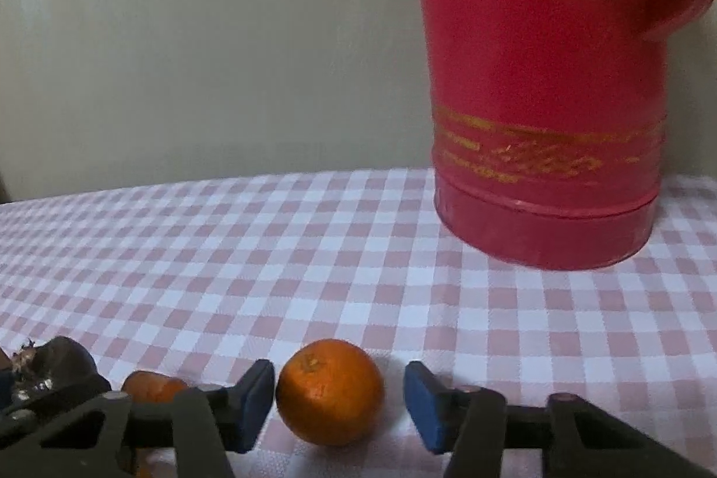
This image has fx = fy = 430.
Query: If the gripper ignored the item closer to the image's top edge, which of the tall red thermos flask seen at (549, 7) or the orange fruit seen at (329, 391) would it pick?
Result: the orange fruit
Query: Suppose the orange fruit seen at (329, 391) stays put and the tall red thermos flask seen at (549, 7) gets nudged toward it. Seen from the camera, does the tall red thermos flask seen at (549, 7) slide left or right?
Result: left
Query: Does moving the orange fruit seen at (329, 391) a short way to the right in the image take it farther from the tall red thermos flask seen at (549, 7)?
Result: no
